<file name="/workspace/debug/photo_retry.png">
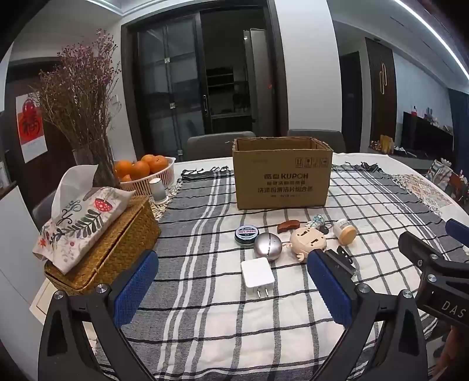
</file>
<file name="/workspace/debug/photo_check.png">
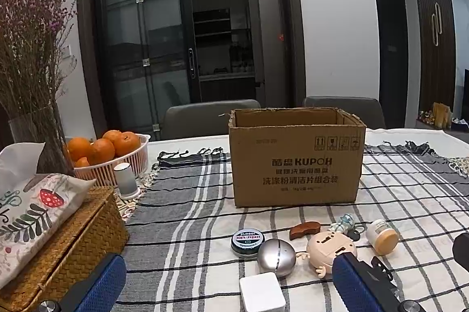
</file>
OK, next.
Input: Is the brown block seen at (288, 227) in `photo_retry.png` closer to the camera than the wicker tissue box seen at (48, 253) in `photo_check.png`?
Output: no
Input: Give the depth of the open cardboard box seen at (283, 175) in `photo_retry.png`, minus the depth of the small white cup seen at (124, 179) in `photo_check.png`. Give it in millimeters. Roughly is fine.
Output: -120 millimetres
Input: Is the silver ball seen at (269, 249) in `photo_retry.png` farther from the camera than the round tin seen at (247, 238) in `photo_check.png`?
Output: no
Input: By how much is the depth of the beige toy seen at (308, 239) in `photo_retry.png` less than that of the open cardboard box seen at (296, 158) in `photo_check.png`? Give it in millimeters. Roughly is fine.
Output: 107 millimetres
